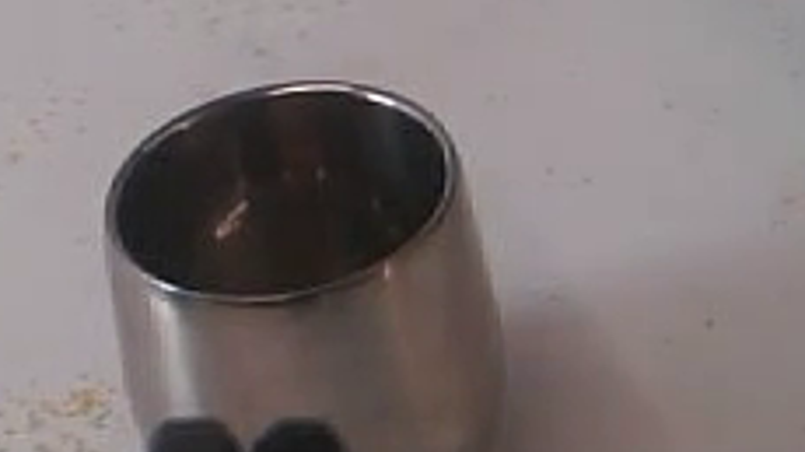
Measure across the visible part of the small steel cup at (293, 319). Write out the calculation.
Actual size ≈ 7.0 cm
Edge pixels: (124, 349), (489, 286)
Apparent size = √((489 − 124)² + (349 − 286)²) = 370 px
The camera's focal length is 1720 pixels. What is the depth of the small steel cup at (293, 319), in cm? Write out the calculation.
Distance from the camera = focal length × actual size / apparent size = 1720 × 7.0 / 370 = 32.5 cm
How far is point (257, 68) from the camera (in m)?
0.490
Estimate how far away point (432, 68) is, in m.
0.473
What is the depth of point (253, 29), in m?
0.508
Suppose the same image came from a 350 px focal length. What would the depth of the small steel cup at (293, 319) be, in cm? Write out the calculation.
Distance from the camera = focal length × actual size / apparent size = 350 × 7.0 / 370 = 6.6 cm
